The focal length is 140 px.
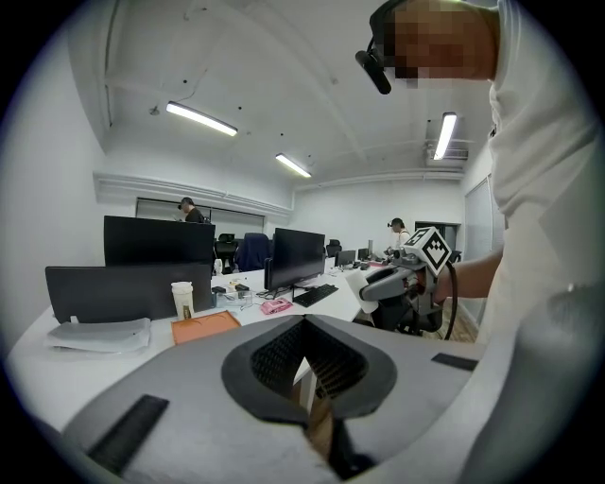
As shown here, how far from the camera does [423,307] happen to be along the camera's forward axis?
0.211 meters

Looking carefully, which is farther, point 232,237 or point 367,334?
point 232,237

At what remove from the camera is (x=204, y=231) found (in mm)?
777

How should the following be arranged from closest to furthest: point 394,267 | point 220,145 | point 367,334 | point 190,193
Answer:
1. point 367,334
2. point 394,267
3. point 190,193
4. point 220,145

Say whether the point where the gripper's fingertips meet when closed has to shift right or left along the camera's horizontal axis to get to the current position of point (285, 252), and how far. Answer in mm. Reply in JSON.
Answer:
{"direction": "left", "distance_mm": 117}

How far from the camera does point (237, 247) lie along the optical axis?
311.4 centimetres

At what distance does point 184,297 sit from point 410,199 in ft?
14.132

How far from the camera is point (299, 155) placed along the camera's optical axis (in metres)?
3.585

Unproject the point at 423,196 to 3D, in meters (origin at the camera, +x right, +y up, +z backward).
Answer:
(3.004, 1.164, -2.839)

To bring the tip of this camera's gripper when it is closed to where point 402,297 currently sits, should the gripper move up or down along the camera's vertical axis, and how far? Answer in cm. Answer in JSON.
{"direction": "down", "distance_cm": 5.8}

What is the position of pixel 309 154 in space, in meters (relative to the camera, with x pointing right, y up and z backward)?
(0.196, 2.418, -3.535)

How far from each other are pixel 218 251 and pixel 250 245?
141.1cm

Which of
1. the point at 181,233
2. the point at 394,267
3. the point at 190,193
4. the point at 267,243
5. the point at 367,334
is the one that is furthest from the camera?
the point at 190,193

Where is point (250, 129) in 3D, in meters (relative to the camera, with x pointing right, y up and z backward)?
(-1.120, 2.483, -2.524)

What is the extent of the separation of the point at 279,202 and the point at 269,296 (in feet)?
13.436

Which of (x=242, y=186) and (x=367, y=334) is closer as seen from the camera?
(x=367, y=334)

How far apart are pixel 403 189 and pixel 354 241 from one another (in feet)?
6.222

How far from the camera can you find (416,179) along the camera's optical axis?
114.76 inches

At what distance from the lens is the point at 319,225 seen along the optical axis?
4401mm

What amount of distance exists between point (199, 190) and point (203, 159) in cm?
87.5

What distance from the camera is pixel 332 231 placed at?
163.81 inches

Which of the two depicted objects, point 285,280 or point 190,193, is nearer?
point 285,280

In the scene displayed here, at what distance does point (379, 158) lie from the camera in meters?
3.247

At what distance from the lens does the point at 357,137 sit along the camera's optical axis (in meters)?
2.656

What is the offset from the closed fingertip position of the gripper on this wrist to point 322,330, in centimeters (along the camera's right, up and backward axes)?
(0.5, -0.1, 3.1)

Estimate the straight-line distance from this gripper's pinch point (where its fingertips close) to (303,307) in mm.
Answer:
809

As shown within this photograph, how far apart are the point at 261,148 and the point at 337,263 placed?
3403 millimetres
